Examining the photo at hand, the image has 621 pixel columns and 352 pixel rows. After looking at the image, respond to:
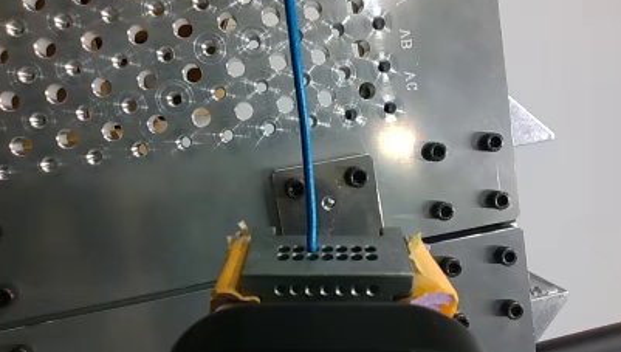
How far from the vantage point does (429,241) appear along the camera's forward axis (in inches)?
9.47

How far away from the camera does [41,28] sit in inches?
8.18

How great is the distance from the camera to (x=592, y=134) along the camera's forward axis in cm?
26.5

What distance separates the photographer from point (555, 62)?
0.256m

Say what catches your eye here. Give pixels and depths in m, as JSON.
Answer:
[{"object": "dark grey connector block", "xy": [329, 265], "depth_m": 0.112}, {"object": "small screwed plate", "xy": [352, 199], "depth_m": 0.226}]

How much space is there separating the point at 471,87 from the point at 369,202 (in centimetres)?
7.7

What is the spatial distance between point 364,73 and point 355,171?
0.157 ft

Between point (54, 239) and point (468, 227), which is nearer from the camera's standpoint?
point (54, 239)

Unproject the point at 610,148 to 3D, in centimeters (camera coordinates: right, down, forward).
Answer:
(17.4, -1.6, 26.9)

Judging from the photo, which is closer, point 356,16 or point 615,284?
point 356,16

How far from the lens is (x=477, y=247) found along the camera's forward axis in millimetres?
242

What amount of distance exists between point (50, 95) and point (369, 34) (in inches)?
5.82

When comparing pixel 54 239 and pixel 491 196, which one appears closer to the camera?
pixel 54 239

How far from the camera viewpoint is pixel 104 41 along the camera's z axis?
21.1 cm

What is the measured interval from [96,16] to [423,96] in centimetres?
15.5

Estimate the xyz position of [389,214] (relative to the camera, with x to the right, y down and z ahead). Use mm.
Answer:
(40, 20, 235)

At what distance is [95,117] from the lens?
21.4 centimetres

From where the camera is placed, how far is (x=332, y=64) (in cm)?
22.4
